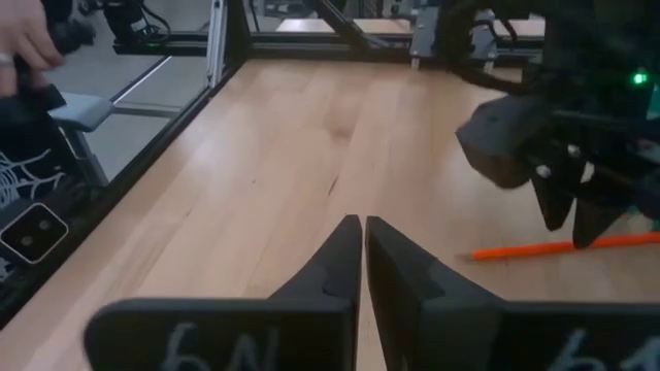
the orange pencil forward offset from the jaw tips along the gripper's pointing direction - 15 centimeters.
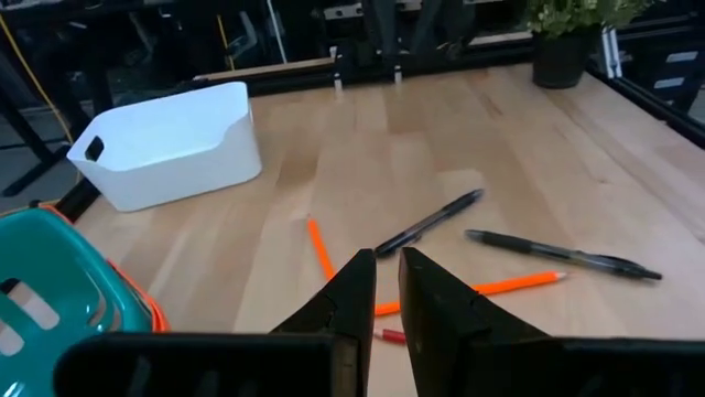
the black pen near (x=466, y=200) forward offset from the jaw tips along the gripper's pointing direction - 23 centimeters.
